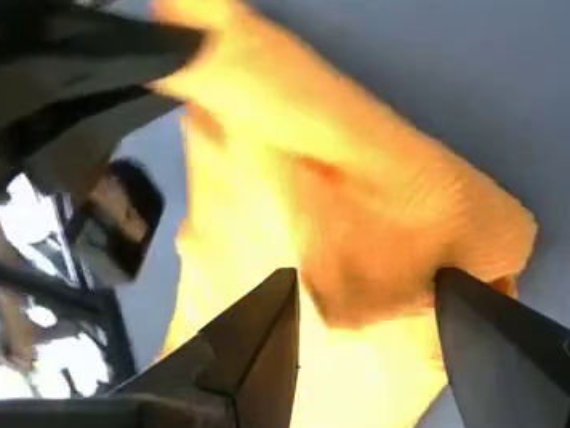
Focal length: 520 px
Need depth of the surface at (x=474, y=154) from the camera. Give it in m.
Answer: About 0.130 m.
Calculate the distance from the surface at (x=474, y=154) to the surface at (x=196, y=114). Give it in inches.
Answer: Roughly 4.3 in.
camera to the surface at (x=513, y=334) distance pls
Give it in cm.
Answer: Roughly 7.2 cm from the viewpoint.
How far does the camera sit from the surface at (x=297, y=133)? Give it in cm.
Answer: The surface at (x=297, y=133) sits about 14.9 cm away.
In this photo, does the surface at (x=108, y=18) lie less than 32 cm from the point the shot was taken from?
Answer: Yes
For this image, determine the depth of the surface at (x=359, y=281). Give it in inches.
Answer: About 5.1 in from the camera.
